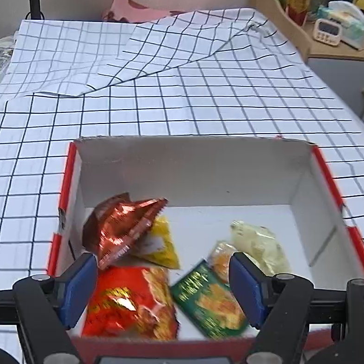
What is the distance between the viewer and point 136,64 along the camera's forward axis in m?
0.679

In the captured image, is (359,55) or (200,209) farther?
(359,55)

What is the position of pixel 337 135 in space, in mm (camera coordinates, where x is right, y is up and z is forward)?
(285, 84, 585)

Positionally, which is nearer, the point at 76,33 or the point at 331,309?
the point at 331,309

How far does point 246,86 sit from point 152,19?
39.4 centimetres

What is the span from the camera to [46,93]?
0.583m

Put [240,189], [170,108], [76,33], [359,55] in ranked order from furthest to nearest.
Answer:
[359,55] > [76,33] > [170,108] > [240,189]

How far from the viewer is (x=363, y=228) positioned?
1.442ft

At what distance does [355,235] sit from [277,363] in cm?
28.1

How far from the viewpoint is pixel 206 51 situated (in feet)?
2.464

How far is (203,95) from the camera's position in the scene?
0.633 meters

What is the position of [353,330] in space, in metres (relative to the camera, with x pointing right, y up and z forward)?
(0.040, -0.034, 0.068)

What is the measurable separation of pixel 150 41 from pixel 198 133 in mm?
338

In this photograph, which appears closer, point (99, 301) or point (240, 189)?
point (99, 301)

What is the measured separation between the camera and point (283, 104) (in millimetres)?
636

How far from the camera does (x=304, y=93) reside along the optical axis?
0.673 m

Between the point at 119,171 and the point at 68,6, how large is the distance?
2.348 ft

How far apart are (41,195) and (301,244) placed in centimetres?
34.1

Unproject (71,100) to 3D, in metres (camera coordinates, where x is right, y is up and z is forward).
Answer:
(-0.197, 0.145, 0.585)

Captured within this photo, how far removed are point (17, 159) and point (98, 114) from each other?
0.524 ft

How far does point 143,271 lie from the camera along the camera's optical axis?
0.305m

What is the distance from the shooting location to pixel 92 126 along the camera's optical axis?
0.542 meters

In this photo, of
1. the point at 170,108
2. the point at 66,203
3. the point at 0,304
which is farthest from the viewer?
the point at 170,108
